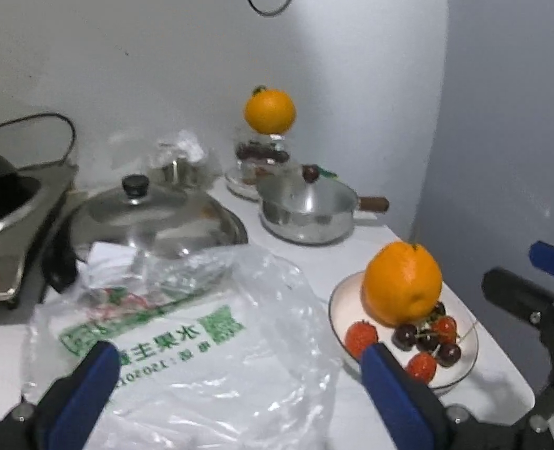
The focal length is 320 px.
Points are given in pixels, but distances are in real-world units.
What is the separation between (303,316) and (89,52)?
65.1 cm

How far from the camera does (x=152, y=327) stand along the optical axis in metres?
0.320

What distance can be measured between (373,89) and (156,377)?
30.98 inches

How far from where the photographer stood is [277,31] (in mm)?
627

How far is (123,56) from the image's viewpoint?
1.814 feet

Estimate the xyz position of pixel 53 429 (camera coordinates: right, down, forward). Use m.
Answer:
(-0.054, 0.049, 0.053)

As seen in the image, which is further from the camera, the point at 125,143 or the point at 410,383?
the point at 125,143

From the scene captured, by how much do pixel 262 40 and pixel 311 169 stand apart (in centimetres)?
35.3

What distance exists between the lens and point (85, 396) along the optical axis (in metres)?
0.071

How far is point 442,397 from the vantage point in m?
0.267

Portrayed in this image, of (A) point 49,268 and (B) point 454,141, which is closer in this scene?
(A) point 49,268

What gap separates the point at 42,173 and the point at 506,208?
91.0 cm

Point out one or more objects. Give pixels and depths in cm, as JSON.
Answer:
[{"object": "empty-looking plastic bag", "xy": [187, 356], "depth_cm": 29.3}]

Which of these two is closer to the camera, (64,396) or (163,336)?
(64,396)

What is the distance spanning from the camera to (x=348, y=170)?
0.846 metres

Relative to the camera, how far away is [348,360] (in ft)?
0.918

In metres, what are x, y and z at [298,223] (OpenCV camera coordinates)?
(0.032, -0.003, 0.476)

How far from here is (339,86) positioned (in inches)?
28.71
